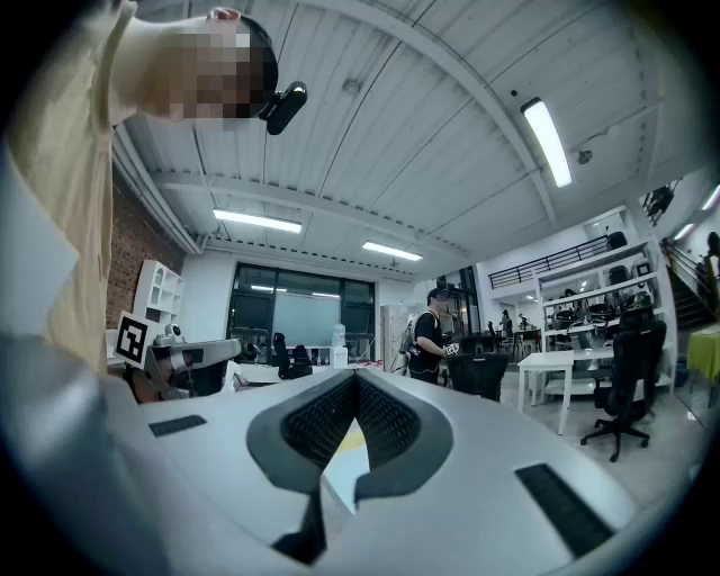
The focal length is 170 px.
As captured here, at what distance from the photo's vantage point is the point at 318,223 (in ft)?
9.180

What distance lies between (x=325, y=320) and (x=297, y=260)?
1666mm

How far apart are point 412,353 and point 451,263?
10.746ft

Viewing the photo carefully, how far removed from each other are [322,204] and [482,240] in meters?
3.164

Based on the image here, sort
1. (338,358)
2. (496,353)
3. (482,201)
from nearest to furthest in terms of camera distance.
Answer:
(496,353) → (482,201) → (338,358)

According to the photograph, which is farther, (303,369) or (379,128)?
(303,369)

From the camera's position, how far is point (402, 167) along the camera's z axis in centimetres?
168.1

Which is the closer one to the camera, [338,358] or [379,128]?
[379,128]

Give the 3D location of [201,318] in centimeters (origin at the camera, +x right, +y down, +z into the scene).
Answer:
(-327.6, 69.1, 282.7)

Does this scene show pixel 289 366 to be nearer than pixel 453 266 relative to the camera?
Yes

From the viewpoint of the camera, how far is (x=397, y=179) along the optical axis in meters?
1.865

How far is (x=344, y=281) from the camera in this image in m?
4.778

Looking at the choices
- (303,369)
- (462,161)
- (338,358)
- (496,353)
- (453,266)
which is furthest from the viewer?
(453,266)

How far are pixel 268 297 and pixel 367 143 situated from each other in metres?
3.710

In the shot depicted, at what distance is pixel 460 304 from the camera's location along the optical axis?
5.867 meters

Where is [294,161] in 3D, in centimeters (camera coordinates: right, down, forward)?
(-71.1, -140.3, 160.4)

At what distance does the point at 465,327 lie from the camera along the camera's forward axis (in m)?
5.674

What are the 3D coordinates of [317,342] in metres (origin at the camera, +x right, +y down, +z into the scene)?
(-0.994, 1.411, 4.091)

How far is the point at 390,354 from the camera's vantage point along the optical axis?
3.894 m

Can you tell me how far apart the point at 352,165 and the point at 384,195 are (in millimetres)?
618

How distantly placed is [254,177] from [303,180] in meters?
0.632

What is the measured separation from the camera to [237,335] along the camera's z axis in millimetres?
3310

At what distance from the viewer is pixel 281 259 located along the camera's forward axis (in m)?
3.854
